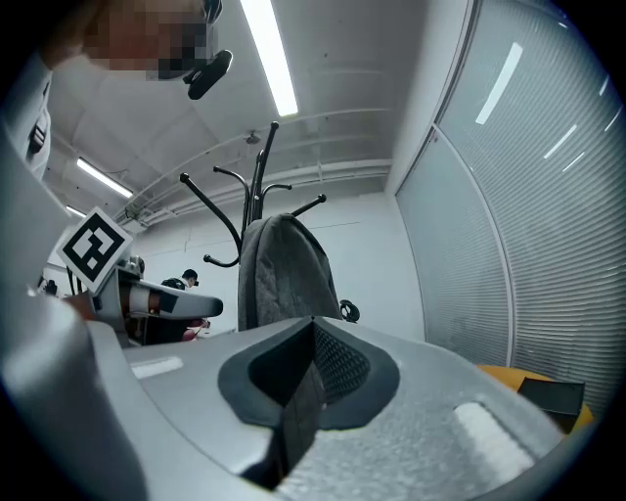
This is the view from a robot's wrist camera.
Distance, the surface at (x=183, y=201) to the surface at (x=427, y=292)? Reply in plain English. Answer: The distance of the surface at (x=183, y=201) from the surface at (x=427, y=292) is about 12.1 feet.
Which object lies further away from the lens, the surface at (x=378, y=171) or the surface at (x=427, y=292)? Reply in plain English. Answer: In terms of distance to the camera, between the surface at (x=378, y=171) and the surface at (x=427, y=292) the larger belongs to the surface at (x=378, y=171).
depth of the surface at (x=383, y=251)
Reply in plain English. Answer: The estimated depth of the surface at (x=383, y=251) from the camera is 5.9 feet.
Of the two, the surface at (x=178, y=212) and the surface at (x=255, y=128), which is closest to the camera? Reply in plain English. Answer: In this photo, of the surface at (x=178, y=212) and the surface at (x=255, y=128), the one closer to the camera is the surface at (x=255, y=128).
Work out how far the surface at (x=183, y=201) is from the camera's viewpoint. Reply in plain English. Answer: The estimated depth of the surface at (x=183, y=201) from the camera is 6.4 feet.
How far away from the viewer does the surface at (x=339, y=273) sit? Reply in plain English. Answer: From where the picture was taken, the surface at (x=339, y=273) is about 6.0 feet away.
